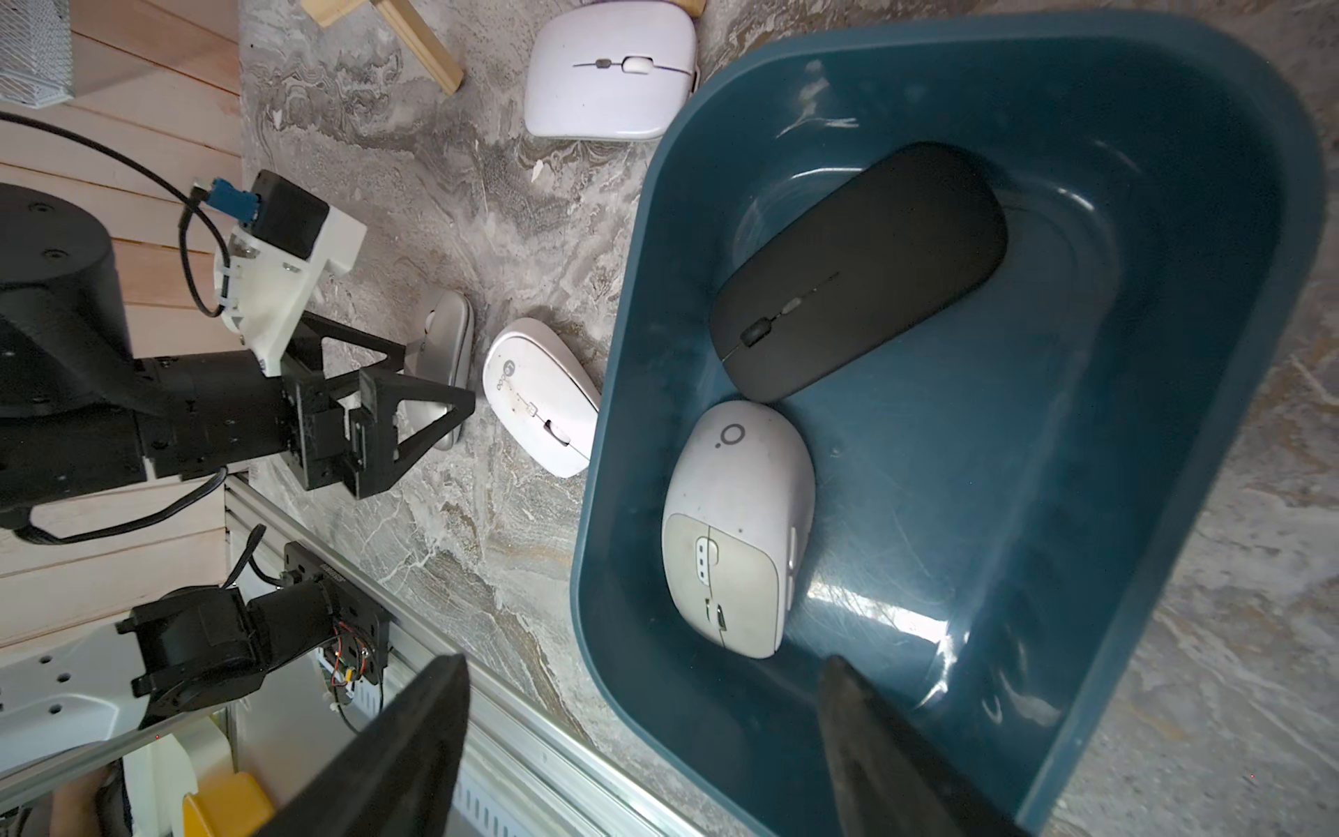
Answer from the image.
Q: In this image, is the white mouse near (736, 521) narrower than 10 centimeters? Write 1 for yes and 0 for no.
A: 1
